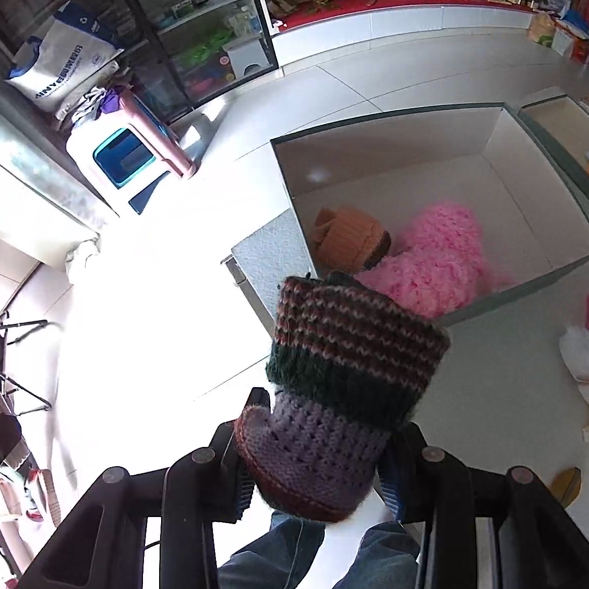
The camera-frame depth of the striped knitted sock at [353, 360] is 7.8 cm.
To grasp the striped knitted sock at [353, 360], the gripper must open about 4.0 cm.
